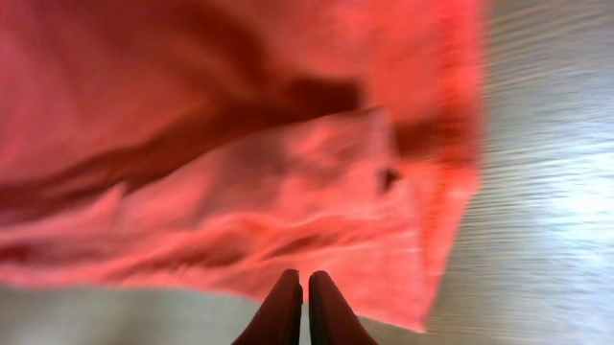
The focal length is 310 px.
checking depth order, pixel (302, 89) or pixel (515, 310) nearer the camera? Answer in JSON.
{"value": "pixel (302, 89)"}

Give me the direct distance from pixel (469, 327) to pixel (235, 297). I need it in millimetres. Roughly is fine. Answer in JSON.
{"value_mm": 150}

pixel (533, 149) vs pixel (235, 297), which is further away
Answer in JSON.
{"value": "pixel (235, 297)"}

